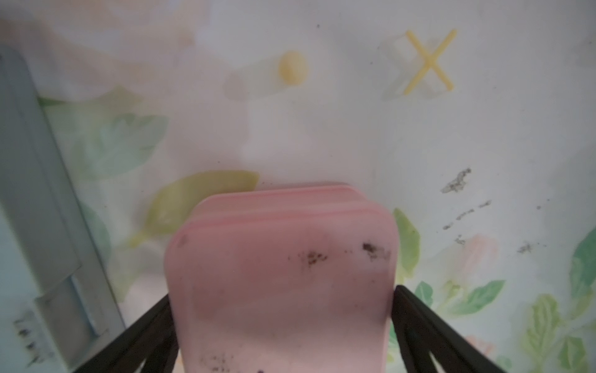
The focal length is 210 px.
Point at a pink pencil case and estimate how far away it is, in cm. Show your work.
Pixel: (280, 262)
Edges: (166, 279), (393, 279)
Size in the image = 393 - 166 = 227 px
Physical size ~ 8.1 cm
Depth = focal length * physical size / size in the image = 210 * 8.1 / 227 = 7.5 cm
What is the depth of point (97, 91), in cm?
7.9
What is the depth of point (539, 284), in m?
0.134
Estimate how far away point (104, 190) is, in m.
0.088
